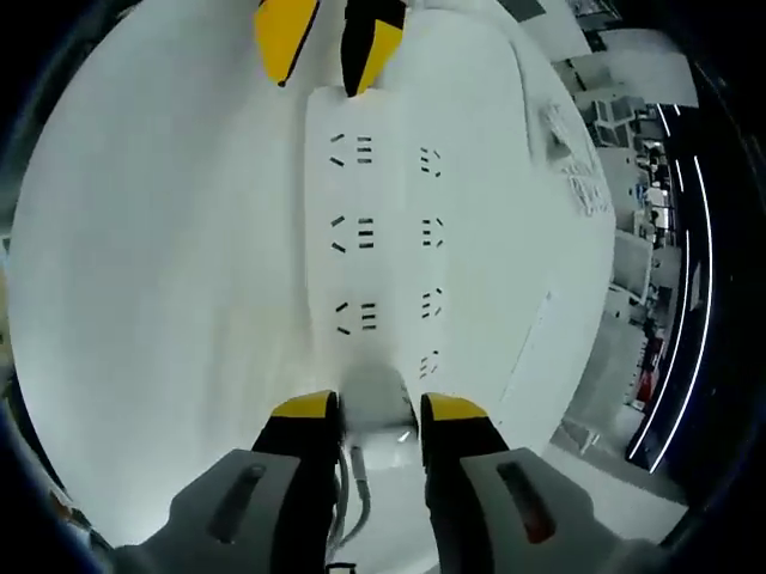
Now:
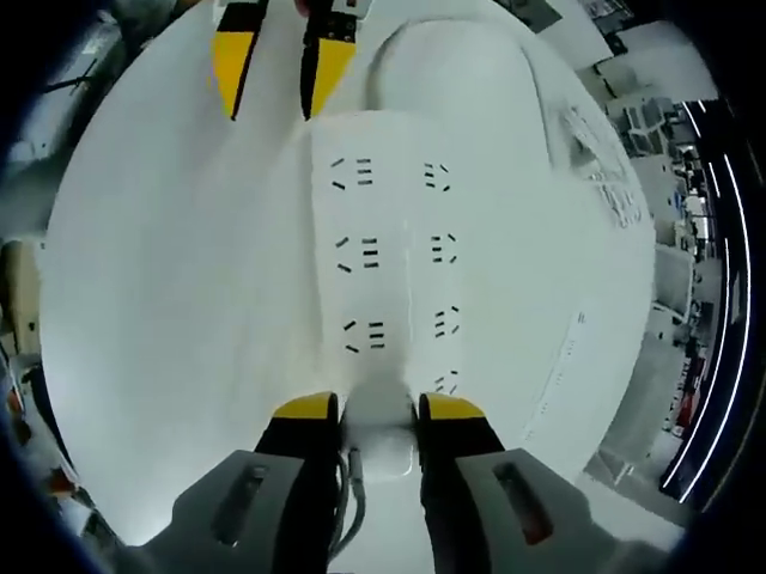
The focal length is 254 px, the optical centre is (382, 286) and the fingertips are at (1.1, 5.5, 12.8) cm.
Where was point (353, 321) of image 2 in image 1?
[345, 302]
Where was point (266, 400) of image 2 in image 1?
[253, 387]
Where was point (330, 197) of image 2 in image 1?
[327, 174]
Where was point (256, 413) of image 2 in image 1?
[243, 401]
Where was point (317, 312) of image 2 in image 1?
[310, 294]
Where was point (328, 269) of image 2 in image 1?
[321, 247]
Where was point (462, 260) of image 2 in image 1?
[448, 244]
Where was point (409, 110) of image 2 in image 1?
[408, 93]
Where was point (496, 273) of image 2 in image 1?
[475, 256]
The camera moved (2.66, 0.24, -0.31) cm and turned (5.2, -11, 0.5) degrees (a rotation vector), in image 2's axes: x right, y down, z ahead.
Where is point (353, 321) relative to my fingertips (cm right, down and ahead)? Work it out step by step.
Match in image 1: (345, 302)
Lens distortion: small
Without the rotation = (345, 302) rotated by (-5.2, 11, -0.5) degrees = (394, 325)
Disparity in x = 394 - 353 = 41 px
Pixels from centre = 394 - 382 = 12 px
Depth = (focal length * move right - pixels from centre * move ahead) / disparity = (254 * 2.66 - 12 * (-0.31)) / 41 = (675.64 - (-3.72)) / 41 = 679.36 / 41 = 16.6 cm
Right of the camera = (x - centre x) * depth / focal length = (353 - 382) * 16.6 / 254 = -1.9 cm
Down from the camera = (y - centre y) * depth / focal length = (321 - 286) * 16.6 / 254 = 2.3 cm
Offset = (right, down, depth) - fingertips = (-1.9, 2.3, 16.6) - (1.1, 5.5, 12.8) = (-3.0, -3.2, 3.8) cm
Is that point where the fingertips would close? no
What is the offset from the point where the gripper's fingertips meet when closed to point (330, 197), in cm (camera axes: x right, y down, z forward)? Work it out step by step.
Match in image 1: (327, 174)
Lens distortion: small
Without the rotation = (327, 174) rotated by (-5.2, 11, -0.5) degrees = (377, 203)
Disparity in x = 377 - 330 = 47 px
Pixels from centre = 377 - 382 = -5 px
Depth = (focal length * move right - pixels from centre * move ahead) / disparity = (254 * 2.66 - (-5) * (-0.31)) / 47 = (675.64 - 1.55) / 47 = 674.09 / 47 = 14.3 cm
Right of the camera: about -3.1 cm
Down from the camera: about -5.3 cm
Offset = (right, down, depth) - fingertips = (-3.1, -5.3, 14.3) - (1.1, 5.5, 12.8) = (-4.2, -10.8, 1.5) cm
Is that point where the fingertips would close? no
